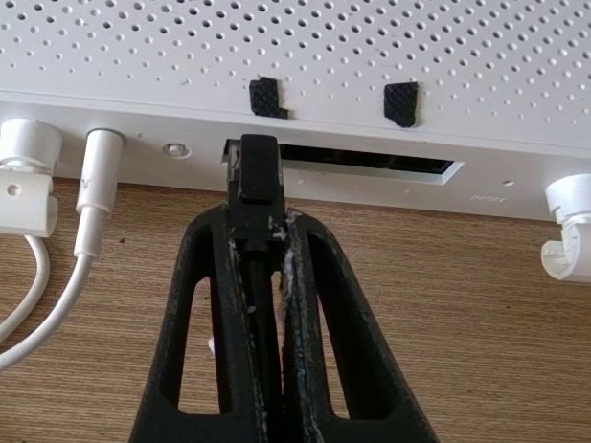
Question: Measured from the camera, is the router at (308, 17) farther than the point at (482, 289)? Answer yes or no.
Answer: no

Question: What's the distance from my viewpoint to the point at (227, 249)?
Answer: 111 mm

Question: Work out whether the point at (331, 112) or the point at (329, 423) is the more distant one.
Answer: the point at (331, 112)

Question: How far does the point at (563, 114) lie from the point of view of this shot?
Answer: 153 mm

